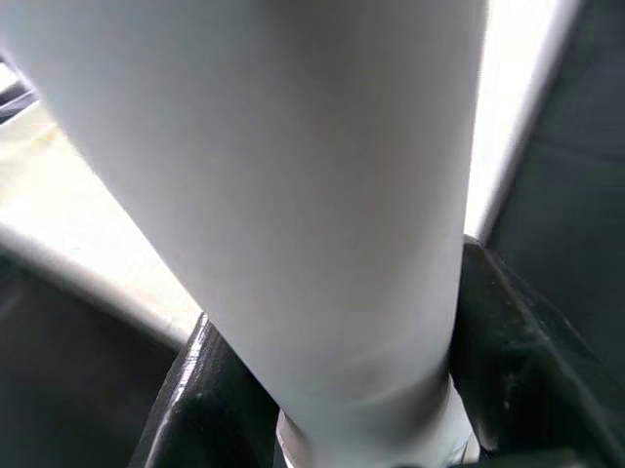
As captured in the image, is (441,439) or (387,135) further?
(441,439)

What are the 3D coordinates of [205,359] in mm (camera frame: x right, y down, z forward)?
(-17, 21, 63)

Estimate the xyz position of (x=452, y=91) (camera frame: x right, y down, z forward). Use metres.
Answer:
(0.017, -0.017, 0.049)

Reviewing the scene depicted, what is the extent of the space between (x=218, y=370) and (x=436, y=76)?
0.052 metres

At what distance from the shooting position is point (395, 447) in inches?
2.76

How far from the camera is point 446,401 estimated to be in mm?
72

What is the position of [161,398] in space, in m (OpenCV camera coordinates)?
(-0.024, 0.027, 0.062)

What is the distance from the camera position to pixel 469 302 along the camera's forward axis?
65 millimetres

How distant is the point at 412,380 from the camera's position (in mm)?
61

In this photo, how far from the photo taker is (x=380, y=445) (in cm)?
6.9

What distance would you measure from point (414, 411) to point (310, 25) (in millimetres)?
60

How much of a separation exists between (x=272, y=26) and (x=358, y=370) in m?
0.045

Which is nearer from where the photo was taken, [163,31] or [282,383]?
[163,31]

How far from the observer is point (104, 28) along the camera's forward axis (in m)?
0.039

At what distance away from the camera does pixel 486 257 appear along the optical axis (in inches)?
2.78

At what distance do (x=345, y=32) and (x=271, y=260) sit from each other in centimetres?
3.1

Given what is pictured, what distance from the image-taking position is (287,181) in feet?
0.163

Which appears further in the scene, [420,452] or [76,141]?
[420,452]

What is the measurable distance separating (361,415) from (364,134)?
0.044 m

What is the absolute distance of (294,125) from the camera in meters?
0.046
